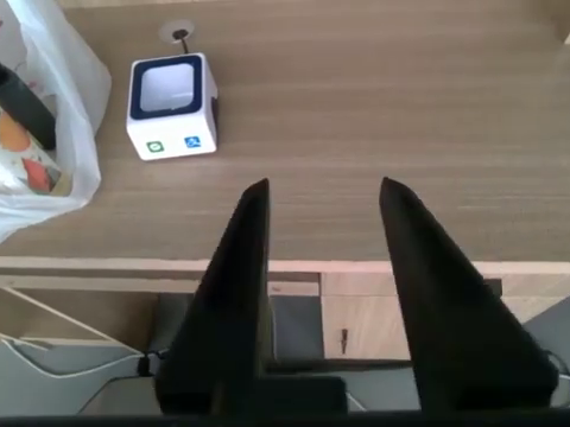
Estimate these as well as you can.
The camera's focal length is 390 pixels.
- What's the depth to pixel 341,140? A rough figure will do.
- 48 centimetres
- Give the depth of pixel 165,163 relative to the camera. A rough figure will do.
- 49 centimetres
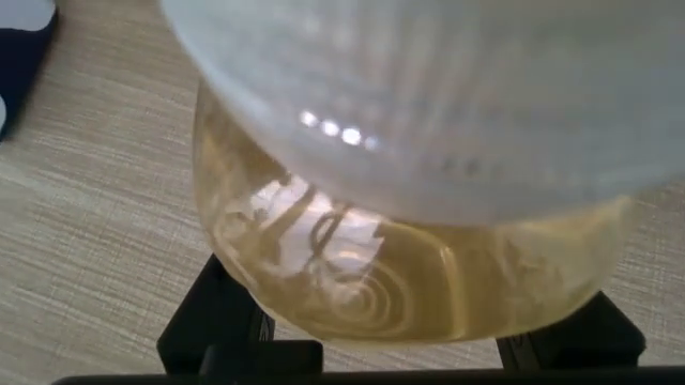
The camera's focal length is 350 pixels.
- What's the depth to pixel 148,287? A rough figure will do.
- 20 centimetres
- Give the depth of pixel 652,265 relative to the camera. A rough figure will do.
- 17 centimetres
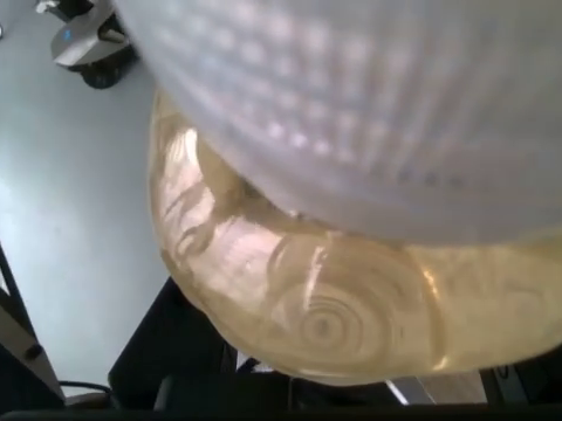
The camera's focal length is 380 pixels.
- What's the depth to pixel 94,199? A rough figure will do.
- 156 centimetres
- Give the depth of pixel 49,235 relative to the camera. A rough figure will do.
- 161 centimetres
